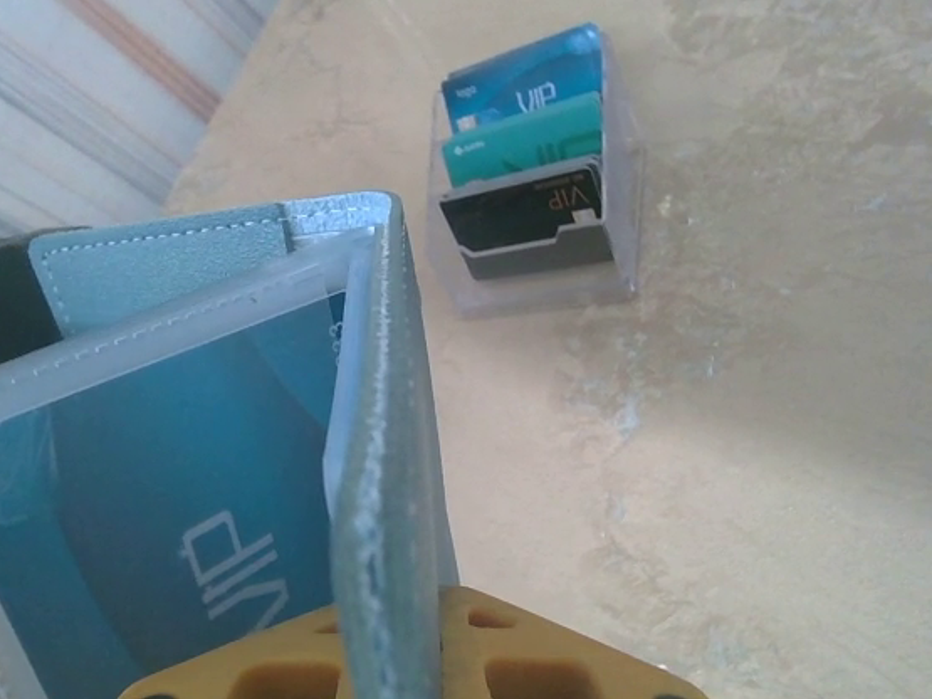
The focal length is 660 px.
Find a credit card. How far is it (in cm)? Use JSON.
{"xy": [539, 74], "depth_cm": 34.4}
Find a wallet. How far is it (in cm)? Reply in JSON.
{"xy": [188, 466], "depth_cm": 9.4}
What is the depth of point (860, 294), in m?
0.279
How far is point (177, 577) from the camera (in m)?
0.096
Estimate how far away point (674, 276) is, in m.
0.330
